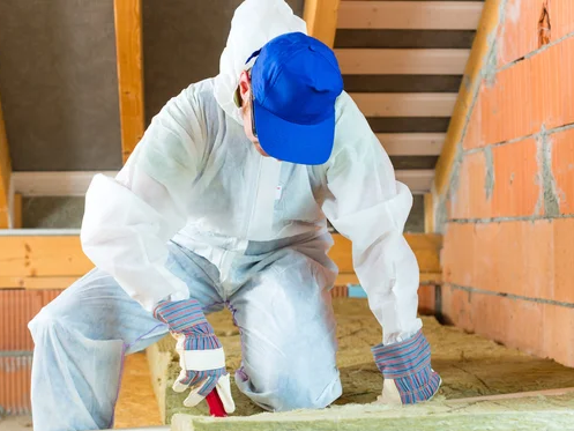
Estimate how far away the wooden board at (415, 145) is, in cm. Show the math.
Edges: (378, 139), (444, 139)
True size ≈ 31.1 cm
Size in pixels = 444 - 378 = 66 px
Focal length ≈ 760 px
Distance from the camera = focal length × true size / size in pixels = 760 × 31.1 / 66 = 358.1 cm
